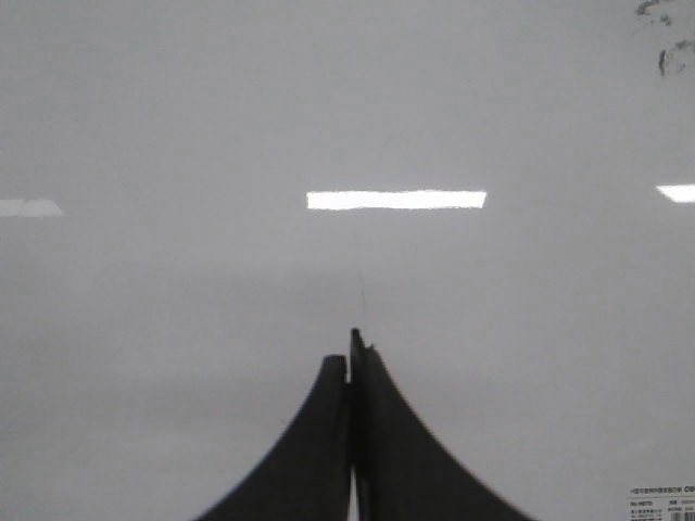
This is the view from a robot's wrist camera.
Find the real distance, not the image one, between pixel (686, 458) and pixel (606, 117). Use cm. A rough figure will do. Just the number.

19

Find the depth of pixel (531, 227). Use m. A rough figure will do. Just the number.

0.30

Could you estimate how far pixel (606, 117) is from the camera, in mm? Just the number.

307

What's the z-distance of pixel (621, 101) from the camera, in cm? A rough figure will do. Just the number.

31

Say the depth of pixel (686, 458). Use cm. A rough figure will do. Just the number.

29

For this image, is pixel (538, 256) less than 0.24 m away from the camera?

nope

